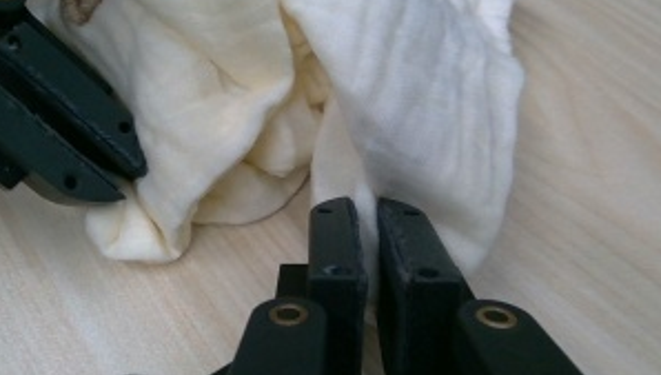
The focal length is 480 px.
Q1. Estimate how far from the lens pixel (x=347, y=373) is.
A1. 0.071m

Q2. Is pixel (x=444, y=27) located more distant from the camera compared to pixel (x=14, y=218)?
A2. Nope

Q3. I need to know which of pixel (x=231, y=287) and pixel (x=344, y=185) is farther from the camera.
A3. Pixel (x=231, y=287)

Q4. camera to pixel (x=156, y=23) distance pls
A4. 0.105m

